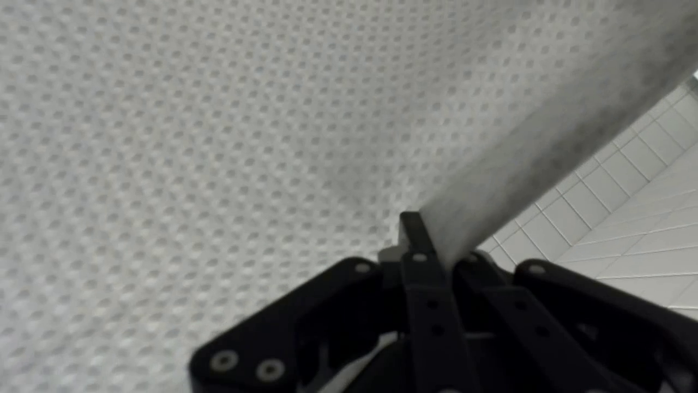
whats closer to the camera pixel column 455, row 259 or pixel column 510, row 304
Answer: pixel column 510, row 304
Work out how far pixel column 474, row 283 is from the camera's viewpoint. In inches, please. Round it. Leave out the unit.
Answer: 4
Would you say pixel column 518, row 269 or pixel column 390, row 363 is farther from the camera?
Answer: pixel column 518, row 269
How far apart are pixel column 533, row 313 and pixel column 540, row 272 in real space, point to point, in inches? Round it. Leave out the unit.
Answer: 1
